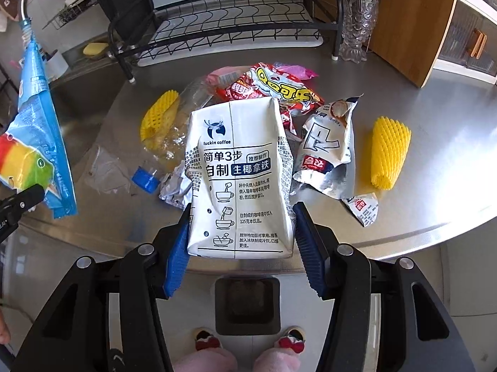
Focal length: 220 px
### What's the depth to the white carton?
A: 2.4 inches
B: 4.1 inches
B

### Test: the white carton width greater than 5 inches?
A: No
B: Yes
A

